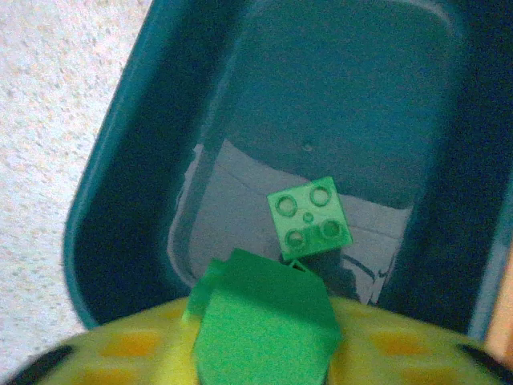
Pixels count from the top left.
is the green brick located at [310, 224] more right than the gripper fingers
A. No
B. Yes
B
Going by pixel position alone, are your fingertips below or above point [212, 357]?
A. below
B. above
B
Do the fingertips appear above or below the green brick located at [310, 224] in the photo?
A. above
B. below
B
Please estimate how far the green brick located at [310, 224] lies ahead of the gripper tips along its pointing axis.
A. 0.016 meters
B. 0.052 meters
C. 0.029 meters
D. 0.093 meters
B
